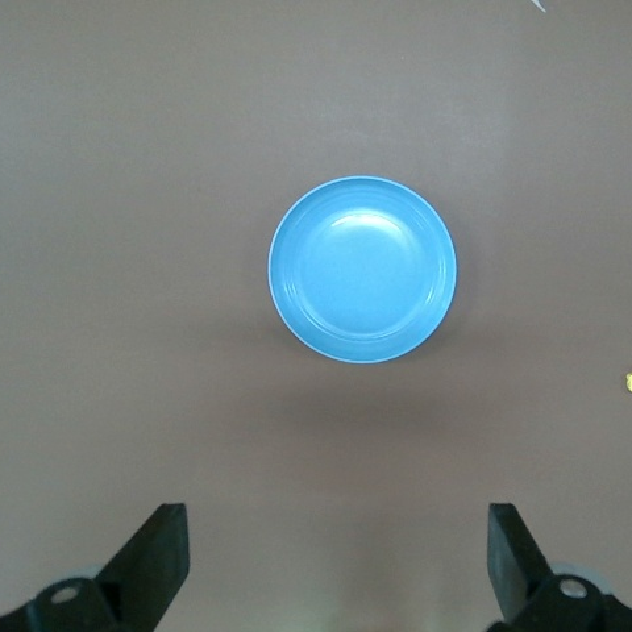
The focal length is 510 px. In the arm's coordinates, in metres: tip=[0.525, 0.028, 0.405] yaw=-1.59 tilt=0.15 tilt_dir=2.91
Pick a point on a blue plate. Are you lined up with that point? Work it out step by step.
Blue plate: at (362, 253)
Where the gripper would land: (373, 292)
Gap right in the image ≈ -0.011 m
Gap up in the image ≈ 0.043 m
Image right, in the arm's axes = (cos(yaw), sin(yaw)) = (cos(-1.59), sin(-1.59)) = (-0.019, -1.000)
Image up, in the arm's axes = (-sin(yaw), cos(yaw)) = (1.000, -0.019)
Move = gap right × image right + gap up × image up = -0.011 × (-0.019, -1.000) + 0.043 × (1.000, -0.019) = (0.043, 0.010) m
Goal = tip + move = (0.525, 0.028) + (0.043, 0.010) = (0.568, 0.038) m
Distance to move = √(0.043² + 0.010²) = 0.044 m
Lined up (within 0.02 m)? 0.044 ≥ 0.02, so no
